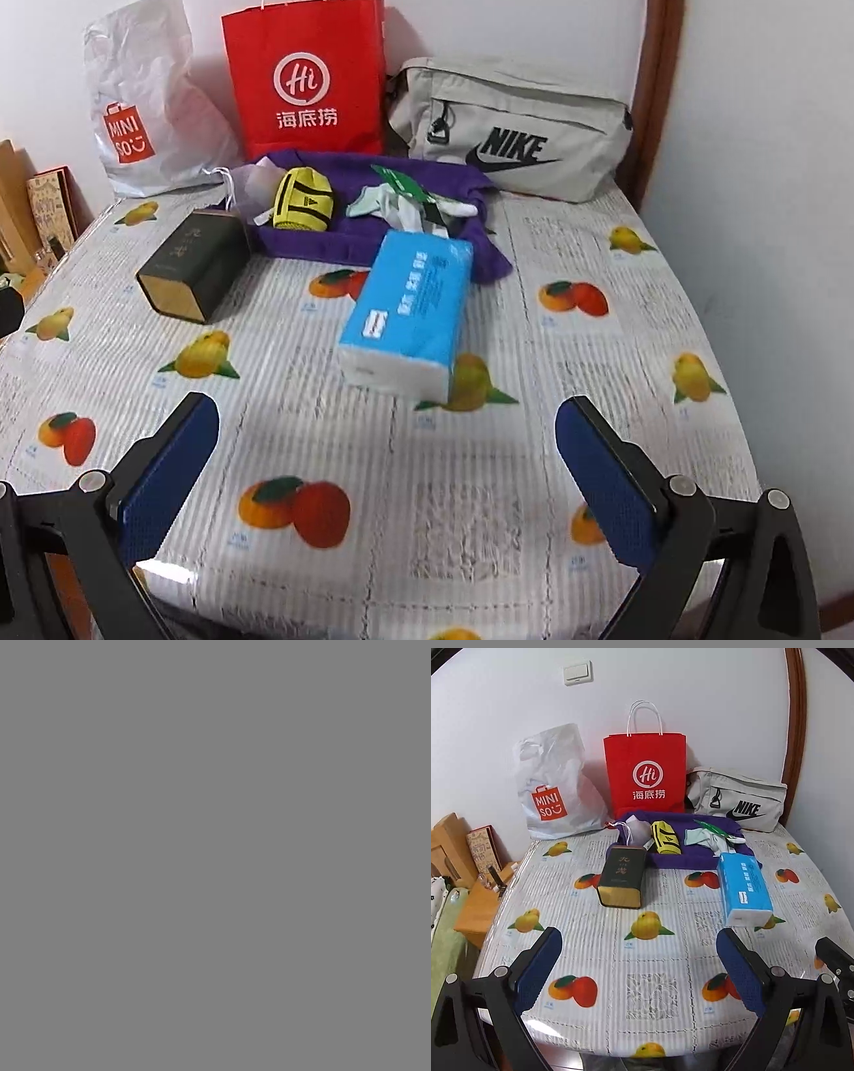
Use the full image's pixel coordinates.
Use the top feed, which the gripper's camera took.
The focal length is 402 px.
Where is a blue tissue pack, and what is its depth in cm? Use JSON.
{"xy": [410, 305], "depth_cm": 32.4}
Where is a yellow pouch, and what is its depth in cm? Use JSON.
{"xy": [305, 208], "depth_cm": 47.3}
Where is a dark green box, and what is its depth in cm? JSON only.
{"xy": [197, 266], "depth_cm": 36.7}
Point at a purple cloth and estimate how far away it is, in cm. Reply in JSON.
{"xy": [315, 243], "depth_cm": 44.3}
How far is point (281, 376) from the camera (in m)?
0.343
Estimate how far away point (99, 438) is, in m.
0.280
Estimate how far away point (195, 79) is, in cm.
62.2
